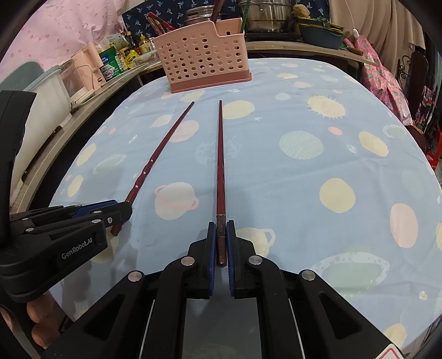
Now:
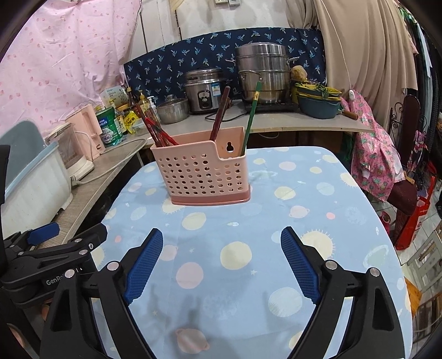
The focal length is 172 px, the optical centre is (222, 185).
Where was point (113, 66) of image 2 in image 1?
[112, 16]
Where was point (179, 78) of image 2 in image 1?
[180, 19]
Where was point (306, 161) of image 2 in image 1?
[308, 64]
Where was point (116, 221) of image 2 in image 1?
[113, 119]
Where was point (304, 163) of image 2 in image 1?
[306, 65]
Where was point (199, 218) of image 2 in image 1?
[198, 93]
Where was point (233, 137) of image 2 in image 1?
[232, 27]
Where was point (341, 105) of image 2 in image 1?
[346, 44]
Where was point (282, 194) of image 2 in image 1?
[285, 76]
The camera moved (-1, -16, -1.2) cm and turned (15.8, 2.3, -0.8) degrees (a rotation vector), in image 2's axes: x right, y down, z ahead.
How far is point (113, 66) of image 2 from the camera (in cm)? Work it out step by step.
Same point in image 1: (112, 16)
Lens distortion: too large to triangulate
Depth ≈ 78.0 cm
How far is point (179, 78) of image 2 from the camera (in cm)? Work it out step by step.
Same point in image 1: (180, 19)
Lens distortion: too large to triangulate
Depth ≈ 100.9 cm
